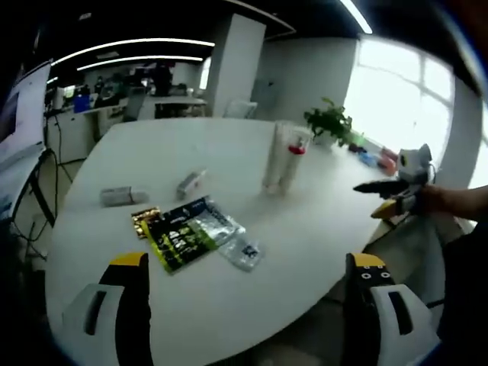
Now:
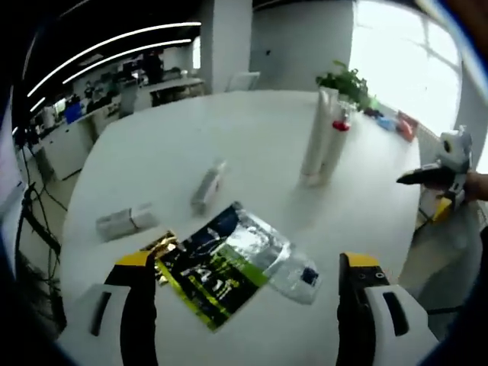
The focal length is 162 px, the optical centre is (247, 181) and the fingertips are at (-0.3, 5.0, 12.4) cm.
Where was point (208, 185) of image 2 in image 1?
[189, 182]
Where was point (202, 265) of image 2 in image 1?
[173, 231]
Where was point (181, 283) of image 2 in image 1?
[155, 239]
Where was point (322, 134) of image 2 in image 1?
[279, 155]
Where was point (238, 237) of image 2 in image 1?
[203, 217]
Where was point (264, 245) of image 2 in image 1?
[220, 226]
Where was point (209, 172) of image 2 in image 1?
[192, 174]
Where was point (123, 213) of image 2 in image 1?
[124, 189]
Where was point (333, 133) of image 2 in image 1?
[289, 155]
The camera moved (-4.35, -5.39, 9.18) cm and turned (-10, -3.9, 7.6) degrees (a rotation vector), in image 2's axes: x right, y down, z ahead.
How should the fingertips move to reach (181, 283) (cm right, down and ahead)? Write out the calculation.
Same point in image 1: (155, 239)
Lens distortion: too large to triangulate
Depth ≈ 16.0 cm
Right of the camera ≈ -8.2 cm
Down from the camera ≈ 12.6 cm
From the fingertips = (right, down, depth) − fingertips = (-8.2, 12.6, 16.0) − (-0.3, 5.0, 12.4) = (-7.9, 7.6, 3.6) cm
Between the fingers? no
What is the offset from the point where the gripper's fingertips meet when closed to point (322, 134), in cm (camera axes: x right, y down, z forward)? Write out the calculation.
Same point in image 1: (279, 155)
Lens distortion: too large to triangulate
Depth ≈ 22.8 cm
Right of the camera ≈ 11.9 cm
Down from the camera ≈ -7.5 cm
From the fingertips = (right, down, depth) − fingertips = (11.9, -7.5, 22.8) − (-0.3, 5.0, 12.4) = (12.2, -12.5, 10.4) cm
Between the fingers? no
